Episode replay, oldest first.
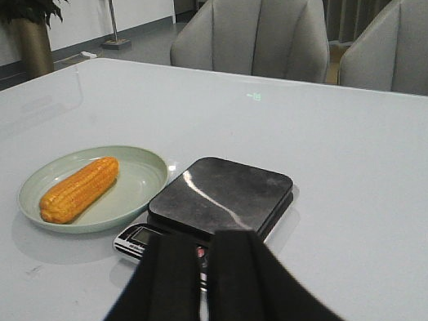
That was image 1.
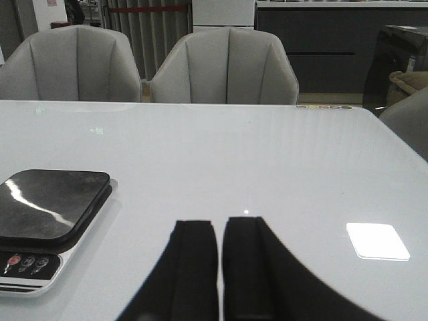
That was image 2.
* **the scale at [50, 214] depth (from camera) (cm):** 37
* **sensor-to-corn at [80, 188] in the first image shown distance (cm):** 50
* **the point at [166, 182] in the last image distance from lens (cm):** 51
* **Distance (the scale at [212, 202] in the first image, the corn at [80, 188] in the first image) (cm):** 17
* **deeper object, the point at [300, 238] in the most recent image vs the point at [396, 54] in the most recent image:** point at [396, 54] in the most recent image
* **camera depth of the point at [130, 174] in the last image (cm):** 54
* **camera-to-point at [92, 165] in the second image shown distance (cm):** 57
